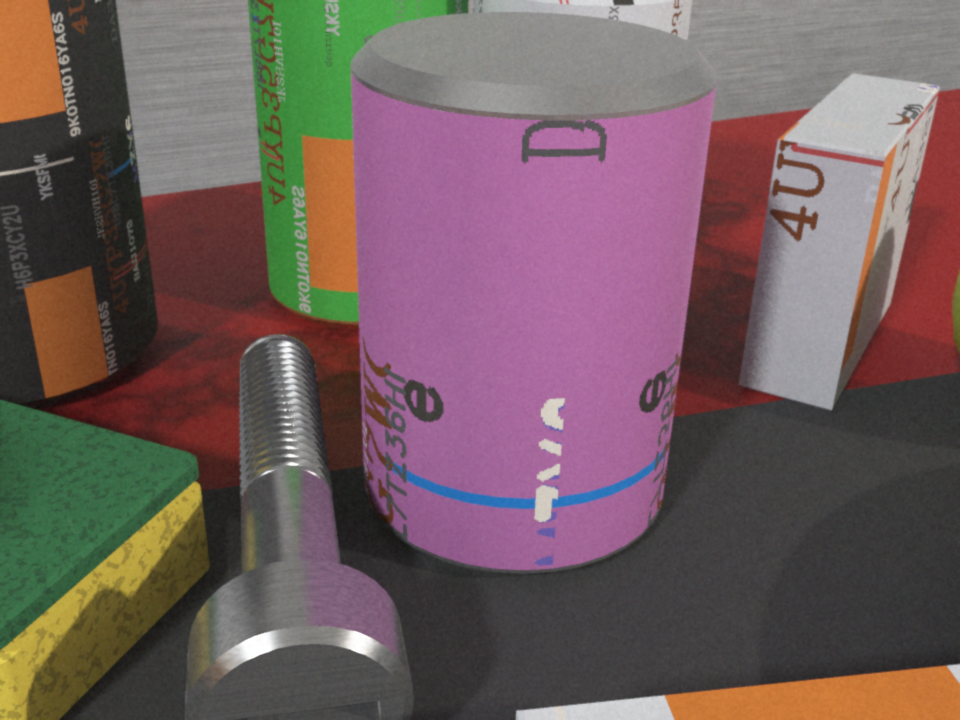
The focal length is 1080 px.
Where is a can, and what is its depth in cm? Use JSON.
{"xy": [523, 279], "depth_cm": 20.3}
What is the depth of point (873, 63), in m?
0.86
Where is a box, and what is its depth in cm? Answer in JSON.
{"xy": [834, 236], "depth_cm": 28.7}
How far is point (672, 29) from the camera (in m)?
0.30
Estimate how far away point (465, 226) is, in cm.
20.0
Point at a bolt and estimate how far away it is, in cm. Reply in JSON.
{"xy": [292, 609], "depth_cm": 17.5}
